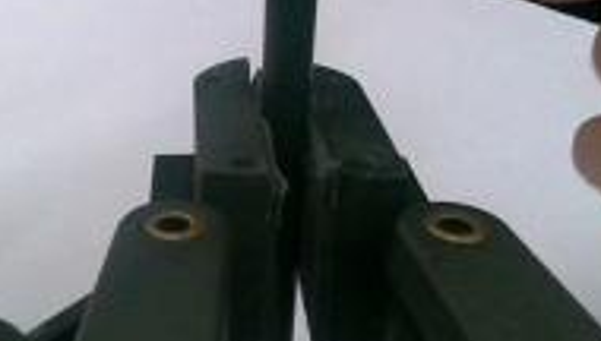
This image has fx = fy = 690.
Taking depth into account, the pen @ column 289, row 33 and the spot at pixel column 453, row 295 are 1.5 inches apart.
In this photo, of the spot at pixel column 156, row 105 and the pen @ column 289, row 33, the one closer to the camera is the pen @ column 289, row 33.
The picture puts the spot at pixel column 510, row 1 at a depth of 18.2 inches.
